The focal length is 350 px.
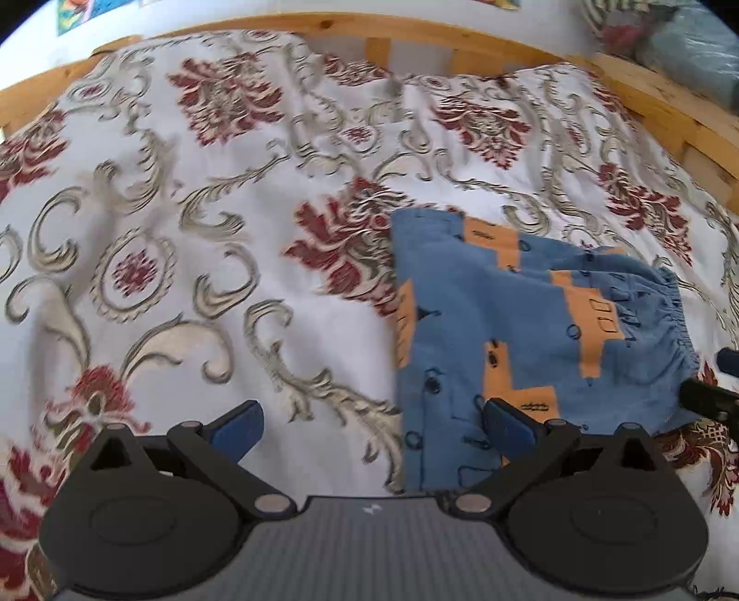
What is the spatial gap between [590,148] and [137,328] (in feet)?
2.016

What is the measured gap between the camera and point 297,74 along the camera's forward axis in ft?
1.350

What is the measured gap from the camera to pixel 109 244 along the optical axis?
0.190 m

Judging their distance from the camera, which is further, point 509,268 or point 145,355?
point 509,268

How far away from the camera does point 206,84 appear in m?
0.306

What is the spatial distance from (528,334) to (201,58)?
493 millimetres

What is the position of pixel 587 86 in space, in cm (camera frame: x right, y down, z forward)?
(41.1, -45.0, 44.7)

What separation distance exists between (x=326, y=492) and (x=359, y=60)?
709 millimetres

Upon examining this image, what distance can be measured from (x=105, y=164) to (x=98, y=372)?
0.576 feet

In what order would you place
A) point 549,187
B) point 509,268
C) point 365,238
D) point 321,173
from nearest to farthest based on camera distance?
point 509,268
point 365,238
point 321,173
point 549,187

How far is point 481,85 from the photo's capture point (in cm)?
53.3

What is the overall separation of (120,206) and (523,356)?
0.297 m

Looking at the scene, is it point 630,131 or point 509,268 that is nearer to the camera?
point 509,268

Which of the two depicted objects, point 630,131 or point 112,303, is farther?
point 630,131

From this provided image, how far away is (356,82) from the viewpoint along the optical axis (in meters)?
0.465

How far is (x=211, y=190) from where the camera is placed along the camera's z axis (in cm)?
27.7

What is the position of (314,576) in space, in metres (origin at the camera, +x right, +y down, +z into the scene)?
(-0.009, 0.039, 0.041)

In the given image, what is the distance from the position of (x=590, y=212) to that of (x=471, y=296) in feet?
0.928

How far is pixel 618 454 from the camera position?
0.218ft

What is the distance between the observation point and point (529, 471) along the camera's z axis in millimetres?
69

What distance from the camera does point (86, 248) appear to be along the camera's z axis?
168mm

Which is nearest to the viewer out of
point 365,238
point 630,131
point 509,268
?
point 509,268

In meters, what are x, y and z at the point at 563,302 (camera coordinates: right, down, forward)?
(0.112, -0.011, 0.180)
